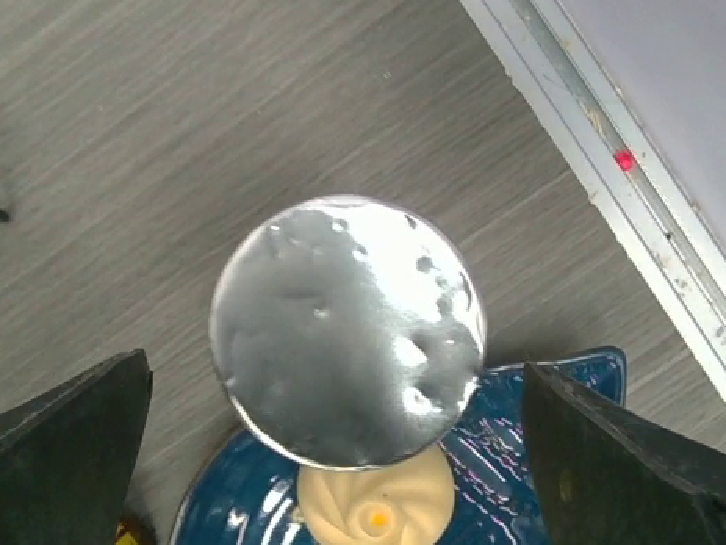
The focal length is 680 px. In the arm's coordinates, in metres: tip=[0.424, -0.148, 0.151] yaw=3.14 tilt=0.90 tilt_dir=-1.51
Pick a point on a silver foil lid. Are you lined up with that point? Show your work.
Silver foil lid: pixel (348, 312)
Where the gripper would land, going straight down: (330, 376)
Error right in the picture ≈ 0.004 m
Error up in the picture ≈ 0.014 m
Picture right, in the arm's axes = (cos(yaw), sin(yaw)) = (cos(3.14), sin(3.14)) = (-1.000, 0.002)
Picture up, in the arm's axes = (-sin(yaw), cos(yaw)) = (-0.002, -1.000)
Move = error right × picture right + error up × picture up = 0.004 × (-1.000, 0.002) + 0.014 × (-0.002, -1.000) = (-0.004, -0.014) m
Target = tip + move = (0.424, -0.148) + (-0.004, -0.014) = (0.420, -0.162) m
Distance to move = √((-0.004)² + (-0.014)²) = 0.015 m
Lined up (within 0.02 m)? 0.015 < 0.02, so yes
